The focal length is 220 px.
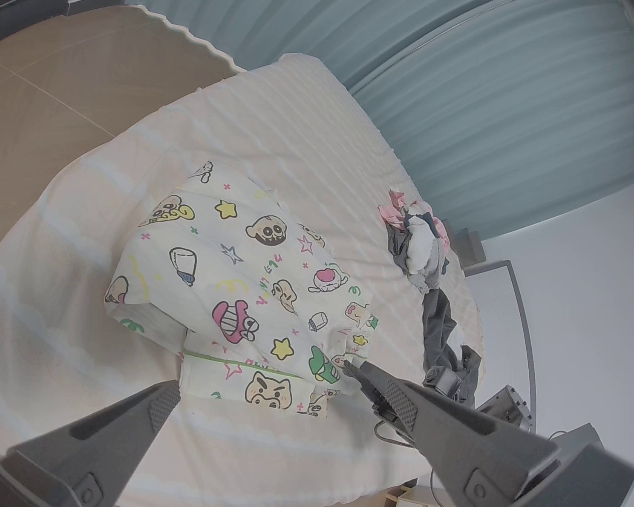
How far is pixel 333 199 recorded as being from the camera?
0.47 metres

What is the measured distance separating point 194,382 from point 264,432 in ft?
0.33

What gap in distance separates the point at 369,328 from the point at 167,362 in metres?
0.27

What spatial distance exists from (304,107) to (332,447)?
29.14 inches

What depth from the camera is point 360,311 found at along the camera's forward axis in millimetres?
321

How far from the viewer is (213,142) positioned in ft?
0.93

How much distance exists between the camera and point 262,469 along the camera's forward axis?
0.17m

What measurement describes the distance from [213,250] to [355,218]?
381 mm

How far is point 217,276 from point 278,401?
6.00 inches

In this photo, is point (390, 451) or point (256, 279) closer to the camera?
point (256, 279)

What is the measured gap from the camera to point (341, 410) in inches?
11.17

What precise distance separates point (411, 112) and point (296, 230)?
1.44m

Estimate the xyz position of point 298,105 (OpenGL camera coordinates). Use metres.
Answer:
(-0.038, 0.392, -0.529)

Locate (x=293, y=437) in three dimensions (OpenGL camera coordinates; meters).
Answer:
(-0.021, -0.217, -0.209)

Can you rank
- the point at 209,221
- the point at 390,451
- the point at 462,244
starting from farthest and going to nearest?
the point at 462,244
the point at 390,451
the point at 209,221

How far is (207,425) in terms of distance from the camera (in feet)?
0.49

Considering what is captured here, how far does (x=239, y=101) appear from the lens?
0.36m

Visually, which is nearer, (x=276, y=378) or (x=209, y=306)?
(x=209, y=306)

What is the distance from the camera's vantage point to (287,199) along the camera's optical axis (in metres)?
0.36

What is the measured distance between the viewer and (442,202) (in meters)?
1.73

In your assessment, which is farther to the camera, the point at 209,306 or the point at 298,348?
the point at 298,348

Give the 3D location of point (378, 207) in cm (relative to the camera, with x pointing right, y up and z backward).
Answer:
(18.3, 13.6, -65.8)

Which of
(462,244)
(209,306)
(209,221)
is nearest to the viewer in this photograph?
(209,306)
